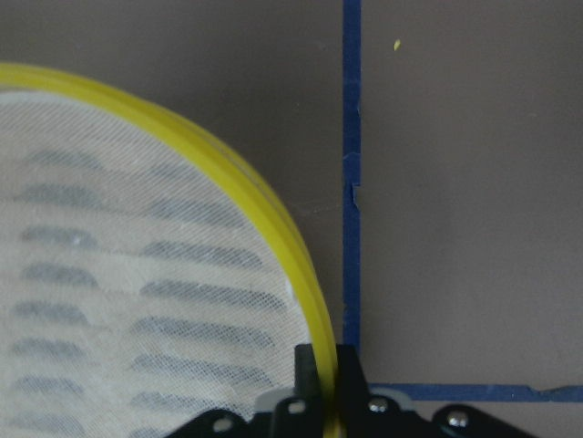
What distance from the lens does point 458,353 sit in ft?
0.79

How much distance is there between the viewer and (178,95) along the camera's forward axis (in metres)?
0.24

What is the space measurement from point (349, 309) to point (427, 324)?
0.149 ft

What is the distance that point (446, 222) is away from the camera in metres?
0.24

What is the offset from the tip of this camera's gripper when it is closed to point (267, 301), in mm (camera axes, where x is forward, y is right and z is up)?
(12, -22, 24)

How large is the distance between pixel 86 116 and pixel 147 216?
4.3cm

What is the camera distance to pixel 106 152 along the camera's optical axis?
162 millimetres

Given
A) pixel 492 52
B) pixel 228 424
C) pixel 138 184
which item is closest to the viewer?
pixel 228 424

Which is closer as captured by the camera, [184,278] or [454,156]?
[184,278]

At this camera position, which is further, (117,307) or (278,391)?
(117,307)

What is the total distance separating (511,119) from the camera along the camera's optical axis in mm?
234

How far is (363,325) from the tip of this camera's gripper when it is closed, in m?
0.09

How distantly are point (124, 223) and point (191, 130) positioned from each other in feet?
0.21

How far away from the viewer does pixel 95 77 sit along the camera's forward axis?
0.24 meters

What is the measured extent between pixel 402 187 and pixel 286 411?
15.6 centimetres

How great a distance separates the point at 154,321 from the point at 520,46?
0.23m

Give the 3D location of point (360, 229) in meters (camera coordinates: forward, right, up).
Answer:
(0.240, 0.038, -0.006)

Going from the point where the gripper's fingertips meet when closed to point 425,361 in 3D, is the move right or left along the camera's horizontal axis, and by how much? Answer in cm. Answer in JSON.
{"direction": "right", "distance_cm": 6.4}

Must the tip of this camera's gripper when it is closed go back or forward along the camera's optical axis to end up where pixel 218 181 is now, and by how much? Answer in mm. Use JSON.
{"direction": "back", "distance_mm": 30}

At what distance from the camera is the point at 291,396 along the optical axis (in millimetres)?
122

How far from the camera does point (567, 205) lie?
9.27 inches

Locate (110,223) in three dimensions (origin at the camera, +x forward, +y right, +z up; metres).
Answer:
(0.174, -0.075, -0.002)

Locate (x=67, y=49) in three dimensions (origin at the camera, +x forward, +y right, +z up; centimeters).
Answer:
(24.0, -12.8, 9.6)

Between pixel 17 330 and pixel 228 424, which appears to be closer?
pixel 228 424

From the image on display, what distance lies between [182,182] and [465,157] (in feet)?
0.52

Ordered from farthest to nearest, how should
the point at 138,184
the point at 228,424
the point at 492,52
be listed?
the point at 492,52, the point at 138,184, the point at 228,424

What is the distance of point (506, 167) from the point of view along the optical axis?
9.26 inches
